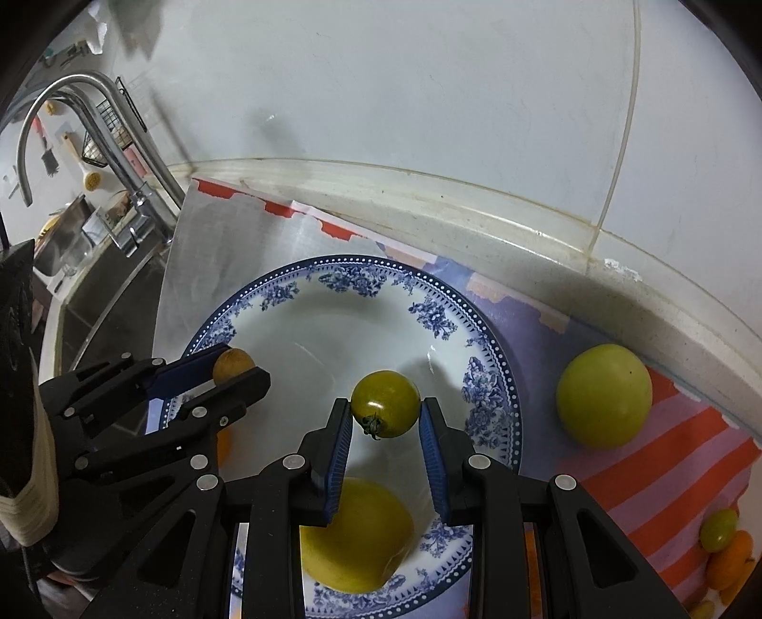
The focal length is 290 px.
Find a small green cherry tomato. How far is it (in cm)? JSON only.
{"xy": [386, 412], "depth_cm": 10.7}
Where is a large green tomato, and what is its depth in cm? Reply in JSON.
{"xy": [604, 395], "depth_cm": 9.1}
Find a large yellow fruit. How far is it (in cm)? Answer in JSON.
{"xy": [357, 538], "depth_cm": 7.7}
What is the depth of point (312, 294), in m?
0.18
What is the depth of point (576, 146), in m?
0.08
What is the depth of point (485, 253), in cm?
14.9
